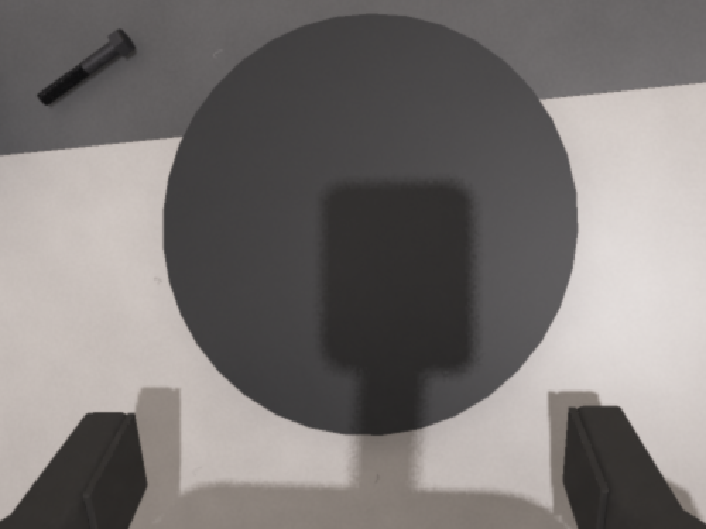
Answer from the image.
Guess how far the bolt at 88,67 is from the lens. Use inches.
Maybe 7.4 in.
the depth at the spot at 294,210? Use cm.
About 17.7 cm from the camera.
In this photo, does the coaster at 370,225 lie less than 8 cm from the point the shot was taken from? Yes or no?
No
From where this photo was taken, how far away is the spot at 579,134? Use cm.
About 16.7 cm from the camera.
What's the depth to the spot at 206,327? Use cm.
Roughly 18.1 cm from the viewpoint.
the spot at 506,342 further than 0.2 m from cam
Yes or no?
No
